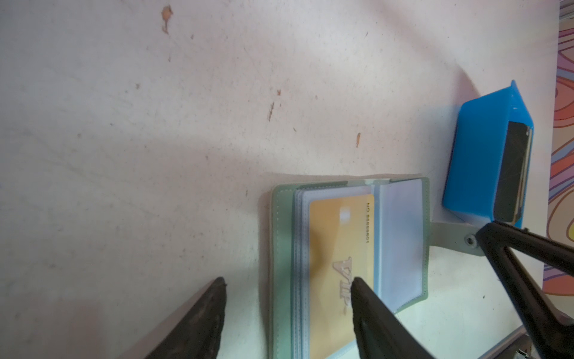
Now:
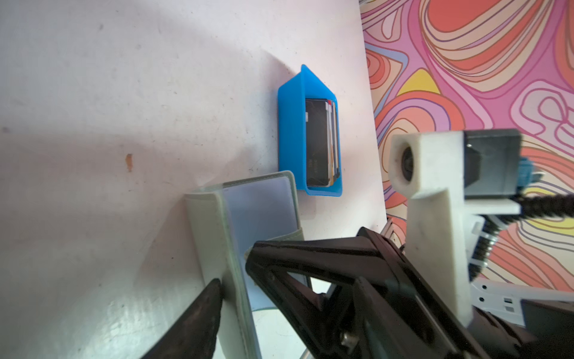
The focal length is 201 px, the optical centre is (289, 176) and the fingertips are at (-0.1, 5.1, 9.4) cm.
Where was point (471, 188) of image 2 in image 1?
out of view
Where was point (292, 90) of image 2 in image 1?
[487, 107]
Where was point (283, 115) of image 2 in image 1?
[466, 132]
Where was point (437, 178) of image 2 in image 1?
out of view
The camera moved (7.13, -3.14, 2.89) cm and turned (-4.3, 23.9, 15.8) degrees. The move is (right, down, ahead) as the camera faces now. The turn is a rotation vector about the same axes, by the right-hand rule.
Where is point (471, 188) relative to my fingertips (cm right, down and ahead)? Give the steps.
Match in image 1: out of view, so can't triangulate
Estimated depth ≈ 9.0 cm
Right of the camera = (x - centre x) * depth / focal length = (471 - 289) * 9.0 / 201 = 8.1 cm
Down from the camera = (y - centre y) * depth / focal length = (188 - 176) * 9.0 / 201 = 0.5 cm
Offset = (right, down, depth) - fingertips = (8.1, 0.5, 9.0) - (-0.1, 5.1, 9.4) = (8.2, -4.6, -0.4) cm
Between the fingers? no
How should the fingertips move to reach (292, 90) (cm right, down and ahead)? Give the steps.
Match in image 1: (487, 107)
Lens distortion: small
Corrected for the turn = (487, 107) rotated by (4.3, -23.9, -15.8) degrees = (348, 76)
Disparity in x = 348 - 292 = 56 px
Pixels from centre = 348 - 289 = 59 px
Depth = (focal length * move right - pixels from centre * move ahead) / disparity = (201 * 7.13 - 59 * 2.89) / 56 = (1433.13 - 170.51) / 56 = 1262.62 / 56 = 22.5 cm
Right of the camera ≈ 0.4 cm
Down from the camera ≈ -9.0 cm
Offset = (right, down, depth) - fingertips = (0.4, -9.0, 22.5) - (-0.1, 5.1, 9.4) = (0.5, -14.1, 13.1) cm
Between the fingers? no
